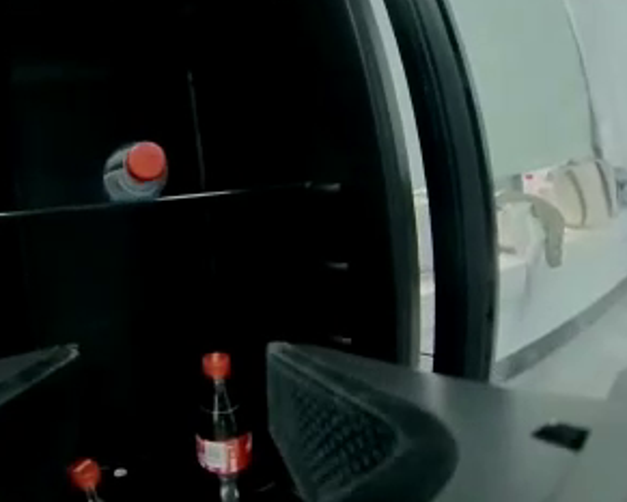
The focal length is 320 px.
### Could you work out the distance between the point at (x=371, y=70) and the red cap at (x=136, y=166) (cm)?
The point at (x=371, y=70) and the red cap at (x=136, y=166) are 20.4 centimeters apart.

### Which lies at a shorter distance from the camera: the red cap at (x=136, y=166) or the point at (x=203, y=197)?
Out of the red cap at (x=136, y=166) and the point at (x=203, y=197), closest to the camera is the red cap at (x=136, y=166).

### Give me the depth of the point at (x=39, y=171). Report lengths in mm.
From the viewpoint of this photo, the point at (x=39, y=171) is 324 millimeters away.

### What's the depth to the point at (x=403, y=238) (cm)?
The point at (x=403, y=238) lies at roughly 27.2 centimeters from the camera.

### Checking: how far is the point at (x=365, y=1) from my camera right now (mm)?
The point at (x=365, y=1) lies at roughly 233 millimeters from the camera.

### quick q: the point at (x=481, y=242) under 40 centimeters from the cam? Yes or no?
yes

